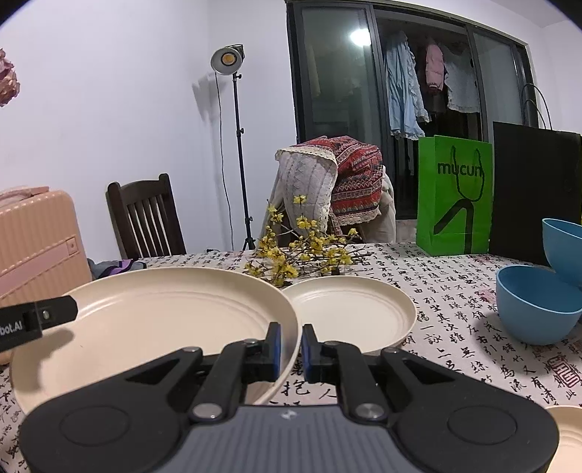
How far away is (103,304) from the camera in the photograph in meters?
0.184

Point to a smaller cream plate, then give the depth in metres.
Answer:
(356,312), 0.378 metres

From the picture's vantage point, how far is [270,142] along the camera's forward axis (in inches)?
71.11

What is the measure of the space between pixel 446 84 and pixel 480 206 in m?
2.690

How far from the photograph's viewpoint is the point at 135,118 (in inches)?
35.54

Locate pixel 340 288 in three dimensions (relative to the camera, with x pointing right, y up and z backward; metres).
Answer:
(0.080, -0.082, -0.430)

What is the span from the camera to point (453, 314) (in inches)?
13.49

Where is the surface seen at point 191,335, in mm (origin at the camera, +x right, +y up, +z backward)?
(-67, -65, -169)

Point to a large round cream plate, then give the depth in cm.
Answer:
(152, 312), 18.8 cm

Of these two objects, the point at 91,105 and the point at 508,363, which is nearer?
the point at 508,363

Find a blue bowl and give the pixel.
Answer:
(538, 305)

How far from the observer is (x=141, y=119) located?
0.949 meters

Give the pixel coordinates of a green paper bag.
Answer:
[453, 197]

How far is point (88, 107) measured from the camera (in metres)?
0.622

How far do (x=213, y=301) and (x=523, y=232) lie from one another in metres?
0.680

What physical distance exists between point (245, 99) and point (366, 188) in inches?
44.05

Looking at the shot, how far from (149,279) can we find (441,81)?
2.956 meters

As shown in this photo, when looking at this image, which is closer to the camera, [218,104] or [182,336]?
[182,336]

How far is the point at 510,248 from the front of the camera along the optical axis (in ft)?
1.700

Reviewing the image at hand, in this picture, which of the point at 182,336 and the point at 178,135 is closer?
the point at 182,336

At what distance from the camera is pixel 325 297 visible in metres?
0.416
